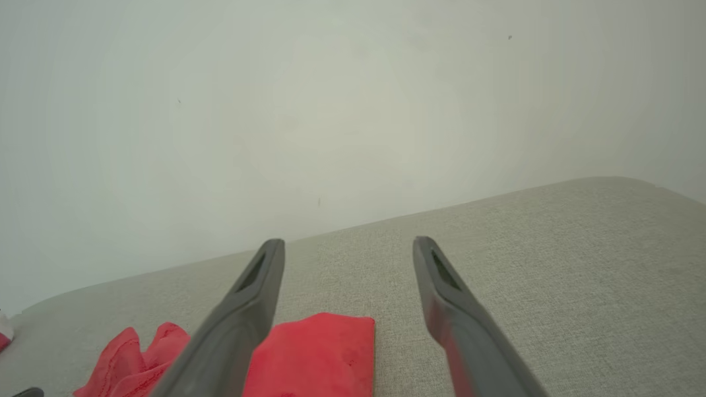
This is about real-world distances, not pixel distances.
Q1. Can you measure pixel 525,147 to pixel 61,171?
A1. 901 mm

Q2. Along the optical axis, what's the offset from pixel 404,318 to pixel 688,143?
A2. 280 mm

Q3. Quick check: how far is pixel 96,288 from pixel 225,2?
A3. 510 mm

Q4. Give me the range from the camera to pixel 225,2.
A4. 552 mm

